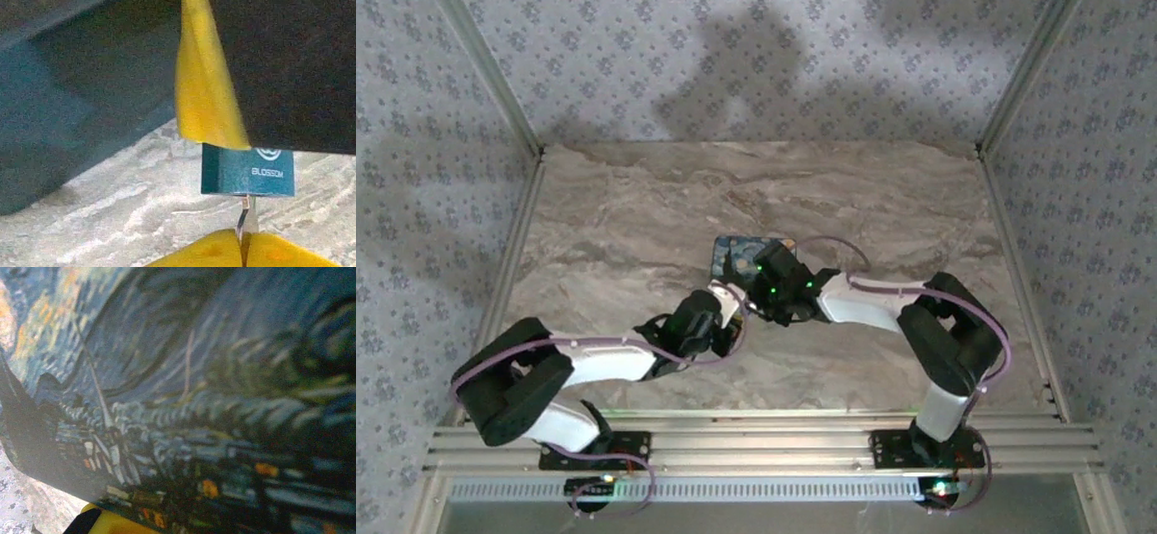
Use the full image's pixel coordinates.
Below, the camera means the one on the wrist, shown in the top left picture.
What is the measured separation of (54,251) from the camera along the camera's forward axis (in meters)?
0.129

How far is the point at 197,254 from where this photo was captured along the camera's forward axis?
7.9 cm

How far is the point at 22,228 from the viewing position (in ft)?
0.430

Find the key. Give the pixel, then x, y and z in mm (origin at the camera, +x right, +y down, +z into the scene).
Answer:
(248, 170), at (15, 8, 84)

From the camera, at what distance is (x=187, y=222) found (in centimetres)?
12.8

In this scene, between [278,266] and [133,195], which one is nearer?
[278,266]

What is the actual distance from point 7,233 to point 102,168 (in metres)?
0.033

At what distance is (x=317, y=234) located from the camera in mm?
125

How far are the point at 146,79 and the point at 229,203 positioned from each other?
5.1 cm

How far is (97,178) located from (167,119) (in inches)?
1.13

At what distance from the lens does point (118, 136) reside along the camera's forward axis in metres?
0.122

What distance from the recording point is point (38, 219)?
0.132 meters

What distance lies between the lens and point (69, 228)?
13.0 cm

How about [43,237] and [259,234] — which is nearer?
[259,234]

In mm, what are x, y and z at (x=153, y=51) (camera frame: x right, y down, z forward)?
(-5, -18, 92)

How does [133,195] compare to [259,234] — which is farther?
[133,195]

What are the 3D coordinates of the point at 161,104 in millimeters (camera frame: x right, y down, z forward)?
(-4, -9, 120)
